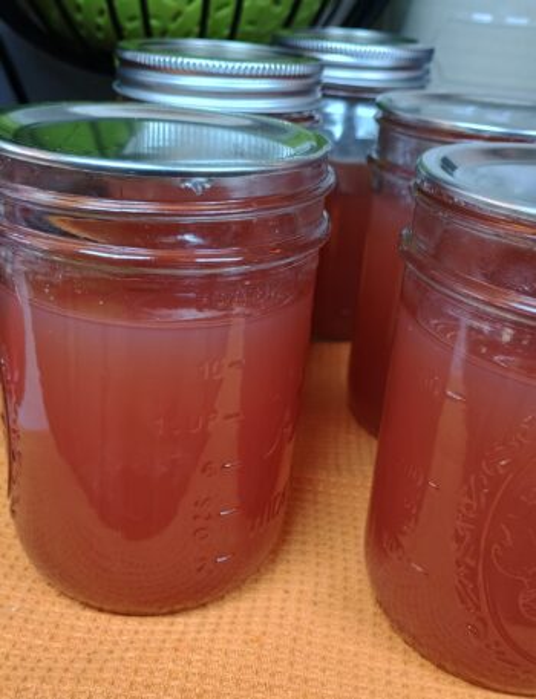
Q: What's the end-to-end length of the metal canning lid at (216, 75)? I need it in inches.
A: 3.3 in, roughly.
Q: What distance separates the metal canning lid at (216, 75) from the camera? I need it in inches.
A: The camera is 20.8 in from the metal canning lid at (216, 75).
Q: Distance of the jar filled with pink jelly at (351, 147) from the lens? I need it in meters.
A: It's roughly 0.598 m from the lens.
